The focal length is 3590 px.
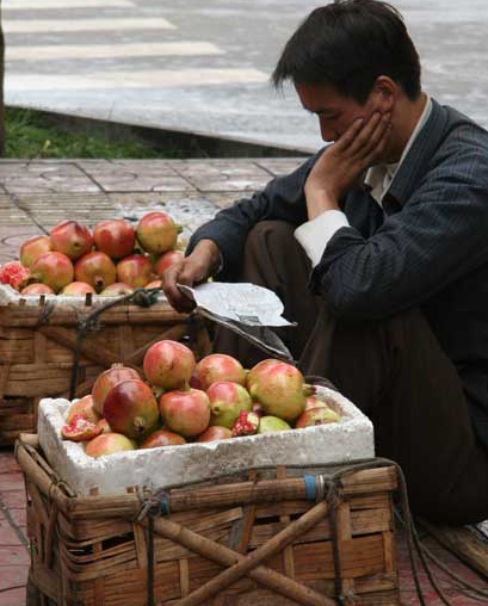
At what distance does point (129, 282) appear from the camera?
1017 cm

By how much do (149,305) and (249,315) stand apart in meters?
1.44

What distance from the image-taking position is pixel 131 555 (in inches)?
278

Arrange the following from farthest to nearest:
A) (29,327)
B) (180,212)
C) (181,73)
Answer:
(181,73)
(180,212)
(29,327)

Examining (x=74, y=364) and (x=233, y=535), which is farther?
(x=74, y=364)

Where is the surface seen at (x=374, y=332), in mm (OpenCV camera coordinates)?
(293, 66, 8085)

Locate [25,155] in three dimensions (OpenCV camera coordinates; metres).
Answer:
(-1.14, -0.77, 18.70)

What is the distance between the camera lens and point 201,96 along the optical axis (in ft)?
76.1

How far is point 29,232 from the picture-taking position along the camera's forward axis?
15.0 metres

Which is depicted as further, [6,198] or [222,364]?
[6,198]

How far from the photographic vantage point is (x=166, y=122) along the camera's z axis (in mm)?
21252

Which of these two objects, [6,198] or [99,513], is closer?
[99,513]

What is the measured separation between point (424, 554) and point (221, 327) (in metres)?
1.14

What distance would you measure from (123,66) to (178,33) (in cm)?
290

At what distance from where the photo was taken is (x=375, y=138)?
8380 mm

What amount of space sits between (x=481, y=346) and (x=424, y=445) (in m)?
0.30

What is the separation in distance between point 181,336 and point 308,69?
176 centimetres

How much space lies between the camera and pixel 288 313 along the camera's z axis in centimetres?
895

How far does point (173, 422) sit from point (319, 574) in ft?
1.44

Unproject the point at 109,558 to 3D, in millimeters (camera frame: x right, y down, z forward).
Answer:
(-264, 502, 7045)

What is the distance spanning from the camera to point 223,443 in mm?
7278

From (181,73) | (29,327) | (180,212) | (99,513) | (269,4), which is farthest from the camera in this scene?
(269,4)

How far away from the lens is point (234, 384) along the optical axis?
7.64m
